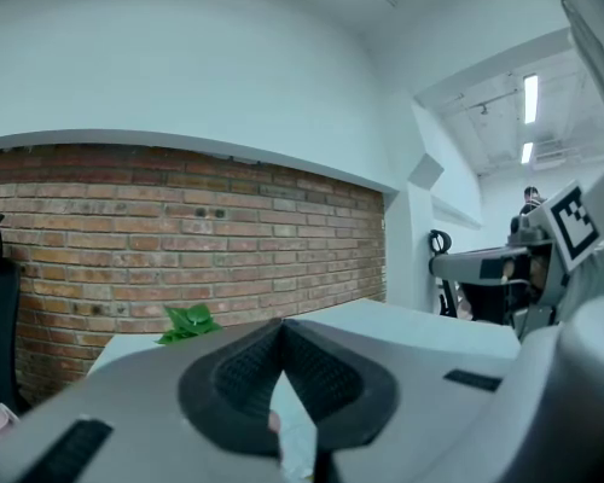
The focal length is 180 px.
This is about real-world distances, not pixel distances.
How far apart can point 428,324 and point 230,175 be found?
0.98 meters

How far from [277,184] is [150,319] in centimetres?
72.6

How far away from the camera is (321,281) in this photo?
888mm

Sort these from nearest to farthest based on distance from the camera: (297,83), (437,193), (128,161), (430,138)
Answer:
(128,161) → (297,83) → (430,138) → (437,193)

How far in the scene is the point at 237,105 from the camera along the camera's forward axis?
1.725 ft

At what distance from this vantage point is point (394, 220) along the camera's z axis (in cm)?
115.5

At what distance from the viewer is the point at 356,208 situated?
1051 millimetres

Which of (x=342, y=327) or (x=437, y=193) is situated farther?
(x=437, y=193)

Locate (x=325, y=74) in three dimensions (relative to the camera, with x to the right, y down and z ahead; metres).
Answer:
(0.154, -0.924, 0.784)

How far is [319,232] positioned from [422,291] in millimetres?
859

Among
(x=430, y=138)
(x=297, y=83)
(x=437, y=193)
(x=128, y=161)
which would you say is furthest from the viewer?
(x=437, y=193)

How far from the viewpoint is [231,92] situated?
1.678 ft

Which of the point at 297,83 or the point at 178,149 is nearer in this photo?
the point at 178,149

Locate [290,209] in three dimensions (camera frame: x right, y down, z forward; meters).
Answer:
(-0.051, -0.144, 0.803)

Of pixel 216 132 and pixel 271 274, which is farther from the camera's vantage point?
pixel 271 274

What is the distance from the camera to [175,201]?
1.776 ft

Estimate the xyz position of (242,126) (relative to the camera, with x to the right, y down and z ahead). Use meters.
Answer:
(-0.202, -0.402, 0.539)

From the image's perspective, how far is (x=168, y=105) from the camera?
0.40 meters

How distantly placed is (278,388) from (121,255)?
24.25 inches

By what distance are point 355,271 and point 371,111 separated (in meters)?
1.01

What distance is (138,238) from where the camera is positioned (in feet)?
1.54

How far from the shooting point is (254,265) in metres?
0.70

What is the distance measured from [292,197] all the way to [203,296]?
0.56 m
